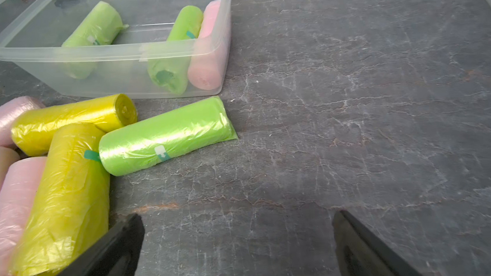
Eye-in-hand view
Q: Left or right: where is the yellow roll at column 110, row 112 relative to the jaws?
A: Left
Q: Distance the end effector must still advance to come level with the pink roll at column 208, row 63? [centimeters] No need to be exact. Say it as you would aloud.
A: Seventeen centimetres
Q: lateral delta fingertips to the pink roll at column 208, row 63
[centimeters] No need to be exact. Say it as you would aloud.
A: Four centimetres to the left
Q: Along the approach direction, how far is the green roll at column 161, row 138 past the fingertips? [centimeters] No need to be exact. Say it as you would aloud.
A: Twelve centimetres
